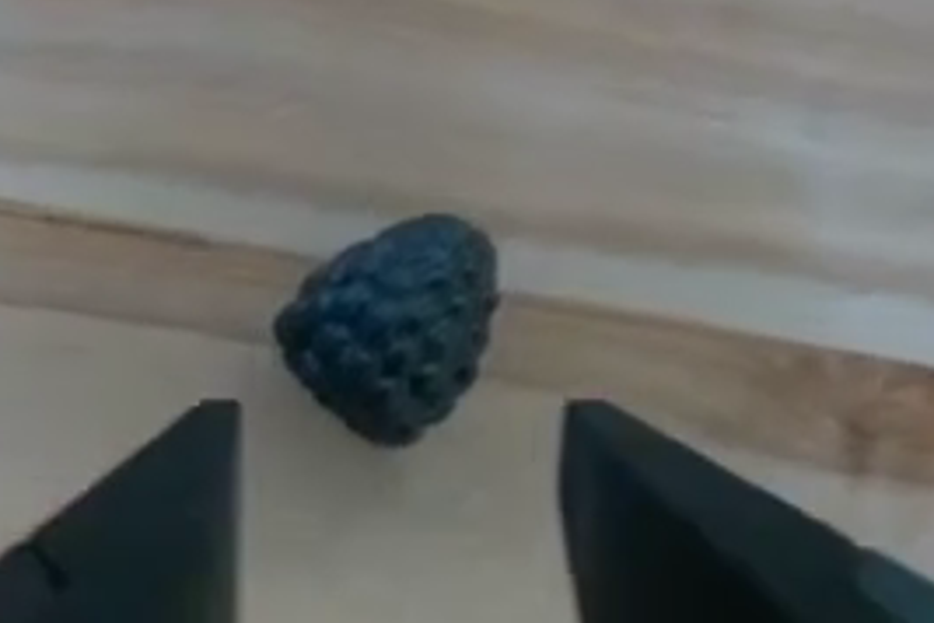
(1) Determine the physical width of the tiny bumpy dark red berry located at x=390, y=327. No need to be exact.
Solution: 3 centimeters
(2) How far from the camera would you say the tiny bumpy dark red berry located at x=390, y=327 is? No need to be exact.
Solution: 12 centimeters
